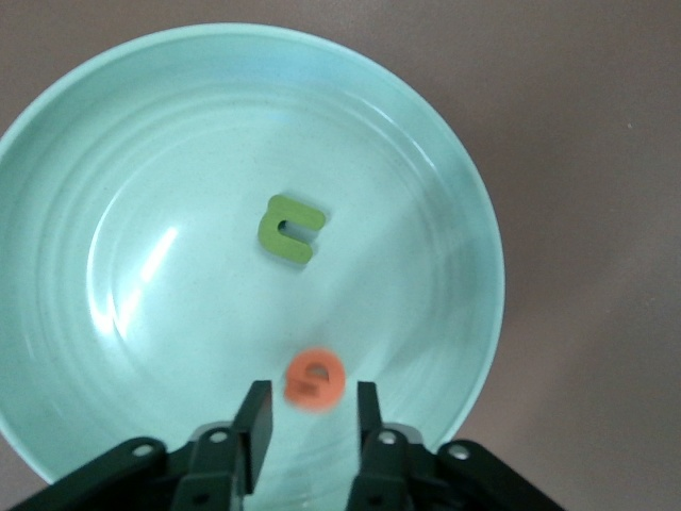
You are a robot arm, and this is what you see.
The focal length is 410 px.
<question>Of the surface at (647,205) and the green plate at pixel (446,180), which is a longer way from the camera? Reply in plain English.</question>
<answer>The surface at (647,205) lies farther out.</answer>
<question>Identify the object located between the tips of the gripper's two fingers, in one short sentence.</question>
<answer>It is a small orange piece shaped like a letter.</answer>
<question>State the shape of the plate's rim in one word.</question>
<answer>Round</answer>
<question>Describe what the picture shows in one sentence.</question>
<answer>A robot gripper with two black fingers is positioned over a light teal plate holding a green letter-shaped piece and an orange letter-shaped piece, on a brownish surface.</answer>
